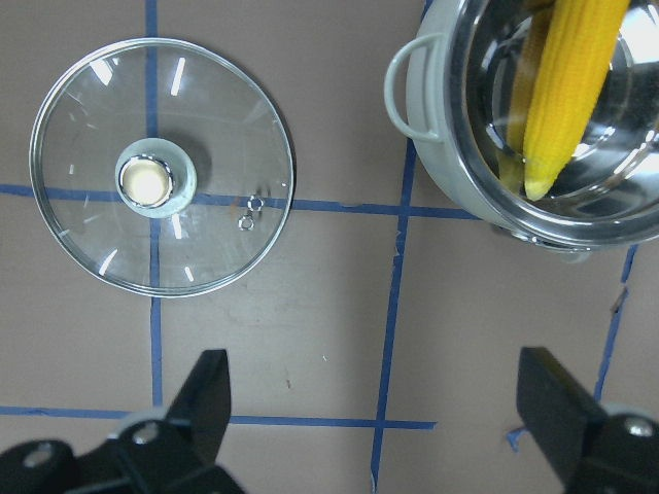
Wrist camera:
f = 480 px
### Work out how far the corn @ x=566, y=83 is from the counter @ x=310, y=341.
Best guess: 32.7 centimetres.

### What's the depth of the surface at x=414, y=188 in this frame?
46.2 centimetres.

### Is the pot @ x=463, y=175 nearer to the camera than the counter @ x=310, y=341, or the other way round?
The pot is closer.

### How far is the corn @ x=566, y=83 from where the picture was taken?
Around 35.5 centimetres.

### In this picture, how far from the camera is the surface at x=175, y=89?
It's 43.0 centimetres away.

